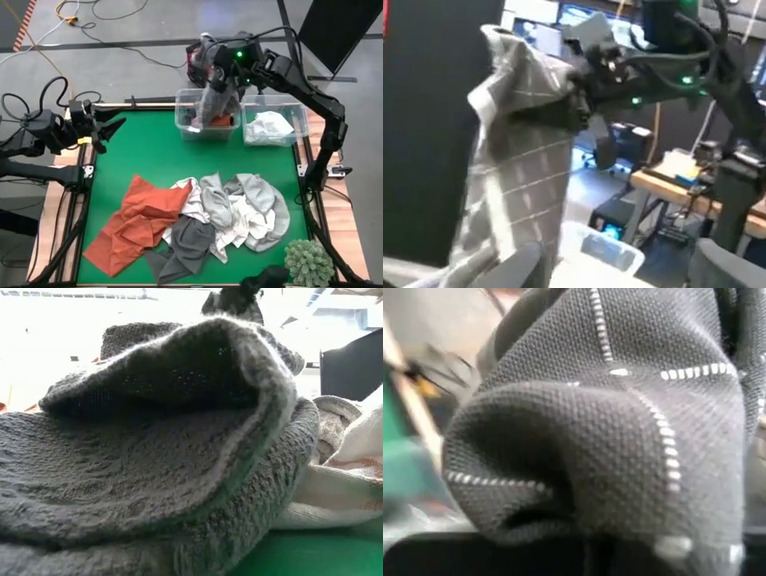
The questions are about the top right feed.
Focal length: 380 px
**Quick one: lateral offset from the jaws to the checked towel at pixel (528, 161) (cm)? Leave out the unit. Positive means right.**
-6.9

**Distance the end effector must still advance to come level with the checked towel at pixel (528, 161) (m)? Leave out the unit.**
0.289

